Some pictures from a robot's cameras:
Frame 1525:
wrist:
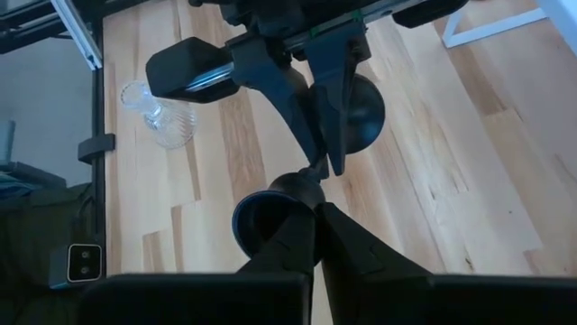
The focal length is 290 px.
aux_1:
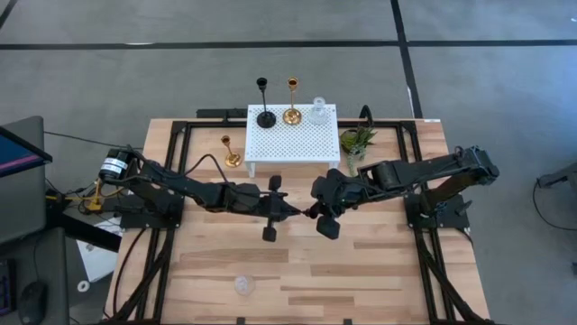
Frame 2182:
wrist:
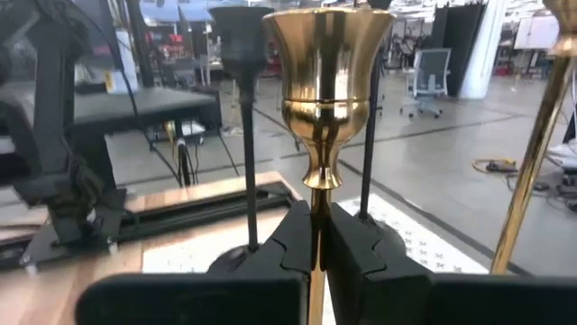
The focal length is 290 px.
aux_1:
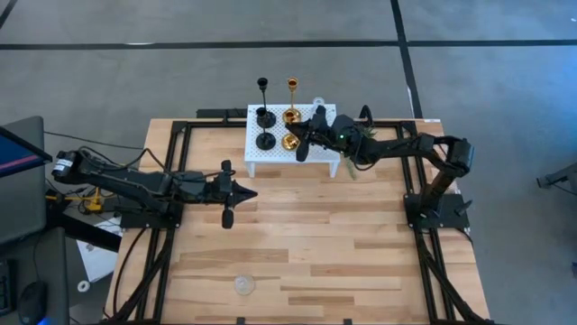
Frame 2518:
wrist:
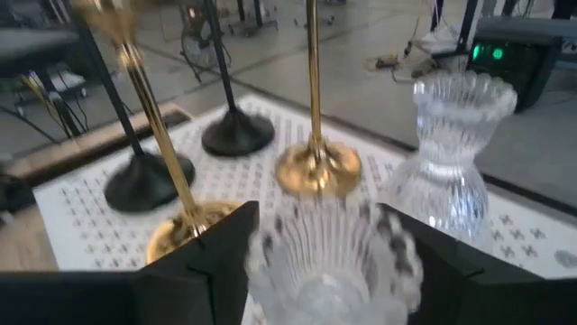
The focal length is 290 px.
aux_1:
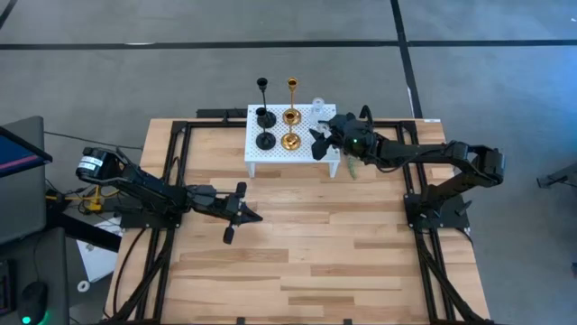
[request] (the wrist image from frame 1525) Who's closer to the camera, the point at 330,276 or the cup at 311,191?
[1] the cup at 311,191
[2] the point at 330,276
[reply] [2]
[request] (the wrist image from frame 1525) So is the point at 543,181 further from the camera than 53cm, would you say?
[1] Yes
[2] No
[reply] [2]
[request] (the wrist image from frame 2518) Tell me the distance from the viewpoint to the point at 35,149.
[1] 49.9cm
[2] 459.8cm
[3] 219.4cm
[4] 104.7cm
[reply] [3]
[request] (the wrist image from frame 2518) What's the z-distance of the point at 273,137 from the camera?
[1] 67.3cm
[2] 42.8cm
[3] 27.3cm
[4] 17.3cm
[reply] [3]
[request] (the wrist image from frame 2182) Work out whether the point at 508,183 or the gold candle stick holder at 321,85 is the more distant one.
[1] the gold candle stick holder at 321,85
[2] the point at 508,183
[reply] [2]
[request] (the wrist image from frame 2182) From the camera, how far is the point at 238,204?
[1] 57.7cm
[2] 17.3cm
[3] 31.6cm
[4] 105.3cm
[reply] [1]
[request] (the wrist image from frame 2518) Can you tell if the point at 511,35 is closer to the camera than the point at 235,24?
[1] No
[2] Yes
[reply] [2]
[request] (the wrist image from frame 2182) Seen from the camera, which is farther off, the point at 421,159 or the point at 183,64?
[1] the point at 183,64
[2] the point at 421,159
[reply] [1]
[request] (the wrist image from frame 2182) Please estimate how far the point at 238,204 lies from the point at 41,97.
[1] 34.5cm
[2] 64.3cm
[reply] [1]
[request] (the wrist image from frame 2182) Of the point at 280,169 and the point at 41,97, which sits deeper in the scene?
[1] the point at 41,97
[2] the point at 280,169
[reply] [2]
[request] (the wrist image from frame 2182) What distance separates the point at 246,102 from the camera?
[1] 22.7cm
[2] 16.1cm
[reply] [2]
